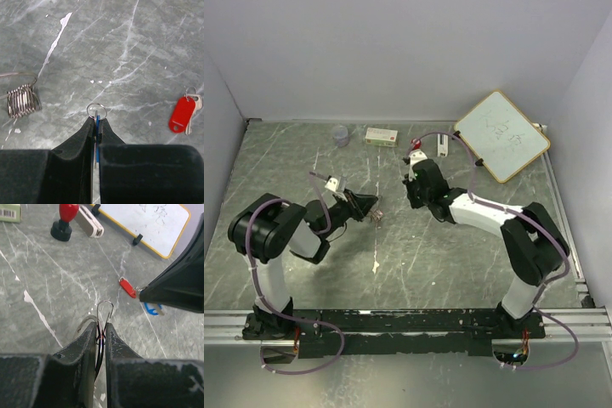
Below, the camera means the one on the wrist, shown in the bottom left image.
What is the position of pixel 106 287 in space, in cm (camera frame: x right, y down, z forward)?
(1.0, -3.5, 32.4)

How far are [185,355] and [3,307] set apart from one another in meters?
0.31

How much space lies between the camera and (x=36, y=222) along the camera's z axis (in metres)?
0.35

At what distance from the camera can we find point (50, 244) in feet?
1.07

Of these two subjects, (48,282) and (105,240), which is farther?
(105,240)

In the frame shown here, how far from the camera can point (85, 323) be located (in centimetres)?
24.9

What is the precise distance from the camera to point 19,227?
1.035 ft

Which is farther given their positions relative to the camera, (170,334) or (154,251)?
(154,251)

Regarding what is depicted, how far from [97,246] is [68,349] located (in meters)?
0.35

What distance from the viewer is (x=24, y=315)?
21.7 cm

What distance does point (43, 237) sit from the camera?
1.080 feet

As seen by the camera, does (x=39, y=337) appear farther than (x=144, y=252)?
No

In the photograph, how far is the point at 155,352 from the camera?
278 millimetres

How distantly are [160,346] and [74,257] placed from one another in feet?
0.78

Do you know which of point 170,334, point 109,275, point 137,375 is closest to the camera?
point 137,375

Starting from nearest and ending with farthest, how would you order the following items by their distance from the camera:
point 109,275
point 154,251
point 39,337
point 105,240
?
1. point 39,337
2. point 109,275
3. point 105,240
4. point 154,251

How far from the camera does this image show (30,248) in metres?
0.29

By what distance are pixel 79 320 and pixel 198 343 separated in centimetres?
27.0

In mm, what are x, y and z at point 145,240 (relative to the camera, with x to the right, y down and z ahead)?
(131, -195, 490)

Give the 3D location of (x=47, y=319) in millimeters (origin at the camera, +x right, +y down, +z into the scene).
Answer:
(-74, 19, 228)

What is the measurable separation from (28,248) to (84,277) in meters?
0.11

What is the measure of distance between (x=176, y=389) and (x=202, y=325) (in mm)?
440

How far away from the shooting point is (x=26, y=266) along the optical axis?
0.27m
